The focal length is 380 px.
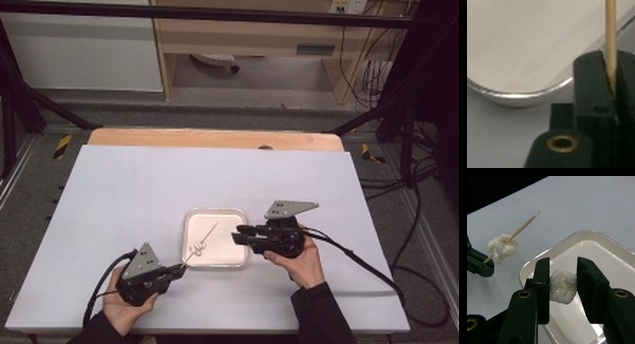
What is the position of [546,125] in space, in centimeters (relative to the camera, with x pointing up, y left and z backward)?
(-1.6, 0.2, -15.5)

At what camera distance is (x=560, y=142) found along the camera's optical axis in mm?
74

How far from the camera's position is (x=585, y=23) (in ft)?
0.62

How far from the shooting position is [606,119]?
0.255 ft

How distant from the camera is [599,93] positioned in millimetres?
86

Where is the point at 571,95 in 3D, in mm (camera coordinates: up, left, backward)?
(-5, -9, -163)

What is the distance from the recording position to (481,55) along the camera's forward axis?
0.17 m

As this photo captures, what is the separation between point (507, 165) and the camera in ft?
0.48

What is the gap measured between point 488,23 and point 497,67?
0.03m

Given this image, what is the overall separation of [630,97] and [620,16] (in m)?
0.12

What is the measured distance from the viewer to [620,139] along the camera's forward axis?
86 millimetres

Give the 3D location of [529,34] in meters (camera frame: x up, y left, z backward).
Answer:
(0.024, 0.010, -0.182)

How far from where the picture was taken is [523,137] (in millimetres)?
152

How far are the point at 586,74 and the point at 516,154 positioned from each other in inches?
2.56

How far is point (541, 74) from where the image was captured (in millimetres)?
169
